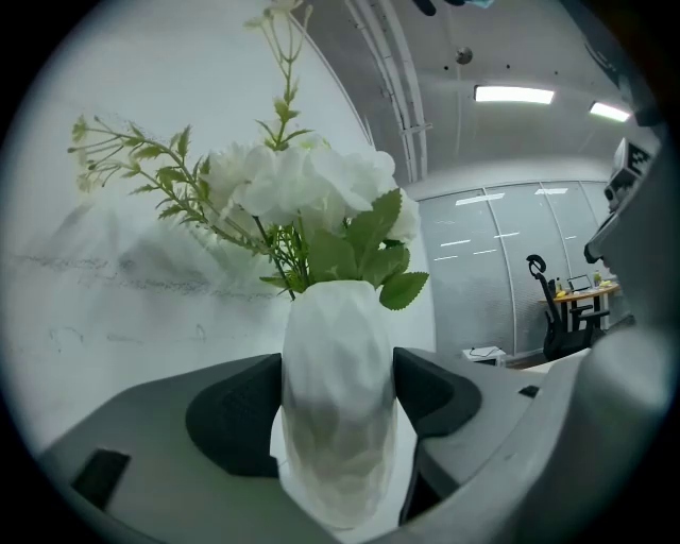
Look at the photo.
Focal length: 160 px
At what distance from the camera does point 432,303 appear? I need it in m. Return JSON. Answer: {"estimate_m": 2.25}
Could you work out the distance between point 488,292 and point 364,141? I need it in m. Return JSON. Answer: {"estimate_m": 2.52}
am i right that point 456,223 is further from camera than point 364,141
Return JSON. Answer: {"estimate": true}
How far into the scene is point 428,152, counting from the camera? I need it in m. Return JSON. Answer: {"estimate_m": 1.96}
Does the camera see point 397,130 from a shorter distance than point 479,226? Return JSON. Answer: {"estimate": true}
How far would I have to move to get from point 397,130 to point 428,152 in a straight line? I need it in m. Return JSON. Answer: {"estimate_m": 0.72}
